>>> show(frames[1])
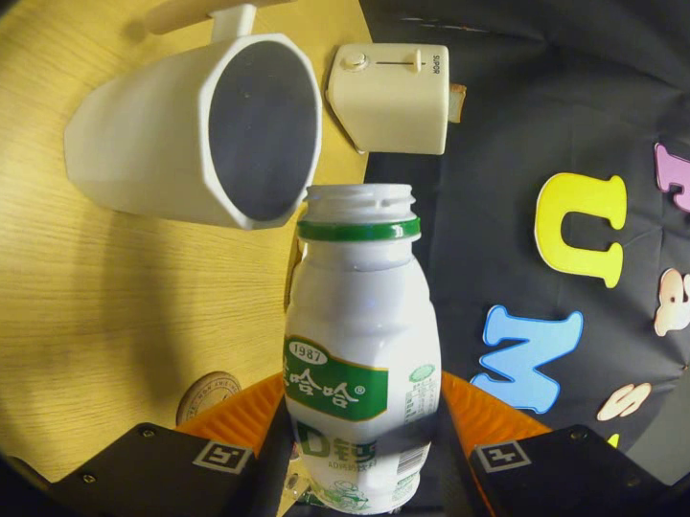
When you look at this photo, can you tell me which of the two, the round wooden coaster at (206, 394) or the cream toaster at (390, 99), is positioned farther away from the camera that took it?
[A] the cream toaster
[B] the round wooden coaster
A
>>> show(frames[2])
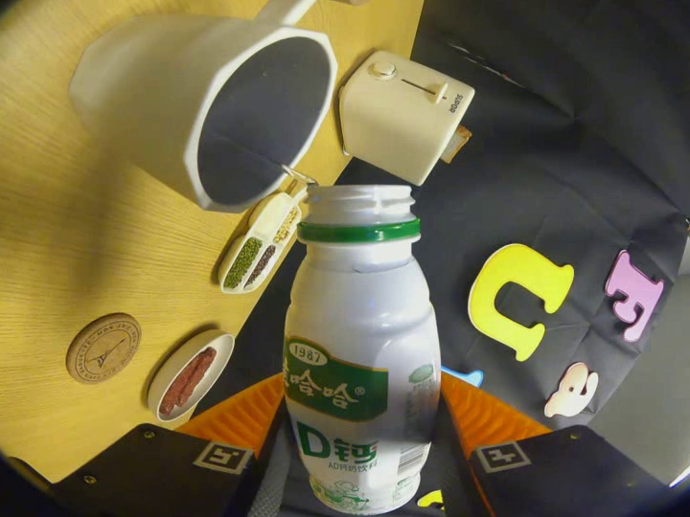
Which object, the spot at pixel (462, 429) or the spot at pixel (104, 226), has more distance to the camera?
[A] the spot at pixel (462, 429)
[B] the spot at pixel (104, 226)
B
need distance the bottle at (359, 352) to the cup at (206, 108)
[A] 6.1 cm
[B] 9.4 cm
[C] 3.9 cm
B
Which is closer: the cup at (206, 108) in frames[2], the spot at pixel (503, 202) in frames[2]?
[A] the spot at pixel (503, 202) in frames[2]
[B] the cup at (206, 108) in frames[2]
B
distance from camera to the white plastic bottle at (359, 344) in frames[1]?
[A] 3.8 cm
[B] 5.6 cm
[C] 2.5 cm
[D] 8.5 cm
D
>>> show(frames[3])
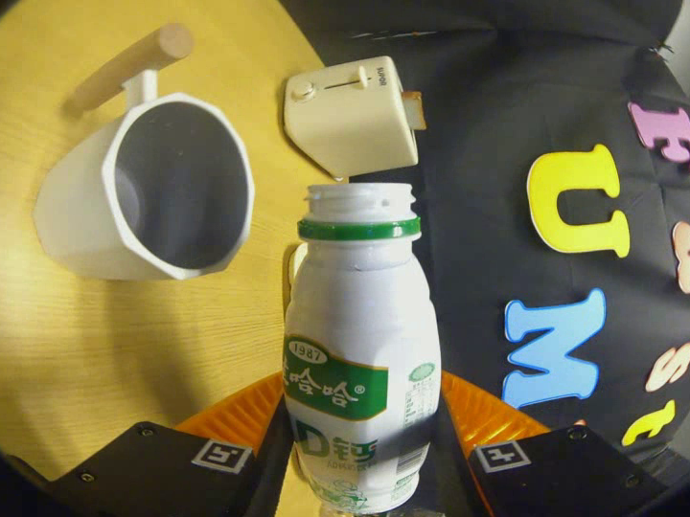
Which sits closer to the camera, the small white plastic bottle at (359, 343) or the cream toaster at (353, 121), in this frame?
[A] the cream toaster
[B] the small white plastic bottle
B
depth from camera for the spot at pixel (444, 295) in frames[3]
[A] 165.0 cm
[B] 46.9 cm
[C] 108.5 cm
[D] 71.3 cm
D
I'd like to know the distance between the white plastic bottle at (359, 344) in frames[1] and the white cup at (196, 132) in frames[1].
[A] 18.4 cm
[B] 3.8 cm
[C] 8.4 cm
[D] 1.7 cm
C
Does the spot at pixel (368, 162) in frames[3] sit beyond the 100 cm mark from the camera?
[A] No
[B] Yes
A
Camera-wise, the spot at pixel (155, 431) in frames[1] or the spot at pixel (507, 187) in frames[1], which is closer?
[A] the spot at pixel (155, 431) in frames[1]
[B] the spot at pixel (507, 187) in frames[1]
A
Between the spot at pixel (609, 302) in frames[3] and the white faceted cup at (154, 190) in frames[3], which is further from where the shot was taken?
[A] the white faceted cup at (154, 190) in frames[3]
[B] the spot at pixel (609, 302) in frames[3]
B
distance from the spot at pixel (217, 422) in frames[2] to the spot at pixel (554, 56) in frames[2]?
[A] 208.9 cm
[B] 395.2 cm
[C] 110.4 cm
C
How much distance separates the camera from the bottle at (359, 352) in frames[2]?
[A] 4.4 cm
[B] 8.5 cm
B
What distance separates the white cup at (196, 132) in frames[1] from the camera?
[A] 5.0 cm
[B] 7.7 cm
B
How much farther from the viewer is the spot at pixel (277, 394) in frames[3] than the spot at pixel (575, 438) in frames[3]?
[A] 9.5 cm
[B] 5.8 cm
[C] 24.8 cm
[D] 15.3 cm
B
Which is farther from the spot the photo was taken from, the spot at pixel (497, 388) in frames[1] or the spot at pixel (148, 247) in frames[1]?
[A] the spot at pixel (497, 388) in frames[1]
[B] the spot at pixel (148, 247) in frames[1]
A
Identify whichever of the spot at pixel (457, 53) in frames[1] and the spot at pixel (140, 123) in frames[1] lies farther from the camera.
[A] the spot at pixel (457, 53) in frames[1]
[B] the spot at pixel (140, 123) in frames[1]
A
